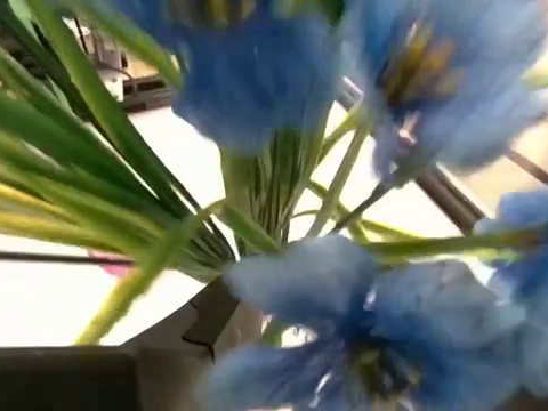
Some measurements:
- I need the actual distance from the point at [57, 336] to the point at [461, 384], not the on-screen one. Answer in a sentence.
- Measured in 3D, the distance from the point at [57, 336] to the point at [461, 384] is 30.4 centimetres.
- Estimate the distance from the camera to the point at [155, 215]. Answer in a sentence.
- From the viewpoint of this photo, the point at [155, 215] is 11.5 centimetres away.
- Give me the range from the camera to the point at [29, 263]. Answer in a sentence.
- The z-distance from the camera to the point at [29, 263] is 33.7 centimetres.
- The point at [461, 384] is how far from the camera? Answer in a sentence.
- The camera depth at the point at [461, 384] is 6.5 centimetres.
